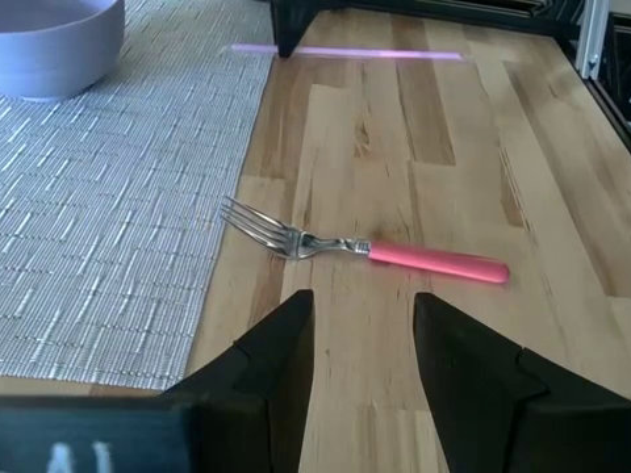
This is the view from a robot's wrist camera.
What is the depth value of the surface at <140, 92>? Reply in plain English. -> From the lens, the surface at <140, 92> is about 38.9cm away.
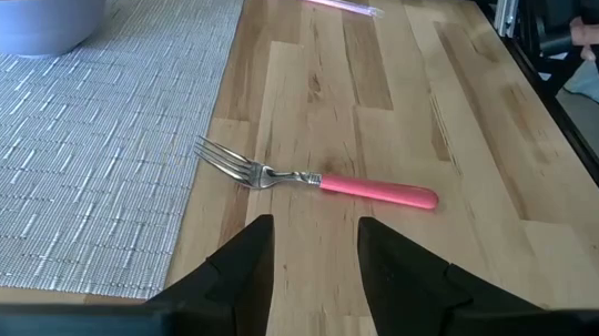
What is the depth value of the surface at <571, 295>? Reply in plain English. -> From the lens, the surface at <571, 295> is about 25.5cm away.
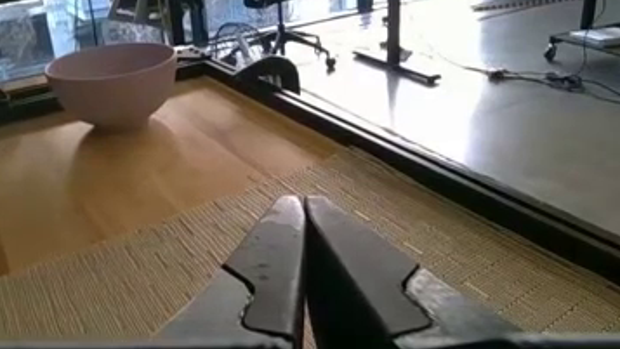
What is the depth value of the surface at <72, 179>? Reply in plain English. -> From the lens, the surface at <72, 179> is about 53.4cm away.
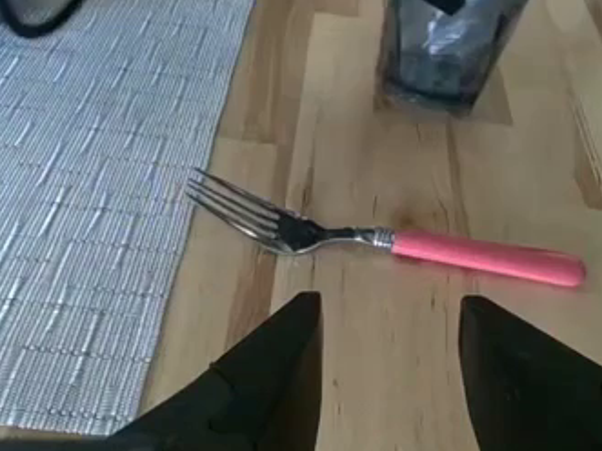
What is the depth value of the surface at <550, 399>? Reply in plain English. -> From the lens, the surface at <550, 399> is about 6.9cm away.
